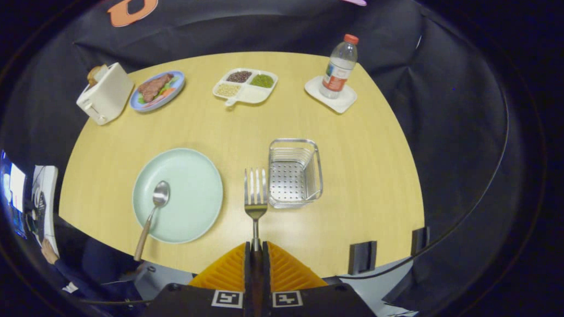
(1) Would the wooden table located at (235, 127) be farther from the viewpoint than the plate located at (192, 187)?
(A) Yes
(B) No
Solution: A
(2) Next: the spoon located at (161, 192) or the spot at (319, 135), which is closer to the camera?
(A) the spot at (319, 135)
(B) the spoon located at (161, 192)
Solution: B
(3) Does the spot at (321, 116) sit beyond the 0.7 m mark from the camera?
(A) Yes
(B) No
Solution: B
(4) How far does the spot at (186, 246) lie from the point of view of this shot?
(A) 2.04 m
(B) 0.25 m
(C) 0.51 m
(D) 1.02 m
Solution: B
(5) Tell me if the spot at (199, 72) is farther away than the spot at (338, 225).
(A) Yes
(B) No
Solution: A
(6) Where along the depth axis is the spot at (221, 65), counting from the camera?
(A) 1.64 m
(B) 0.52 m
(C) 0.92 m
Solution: B
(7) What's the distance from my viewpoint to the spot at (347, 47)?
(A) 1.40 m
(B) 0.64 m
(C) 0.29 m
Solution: C
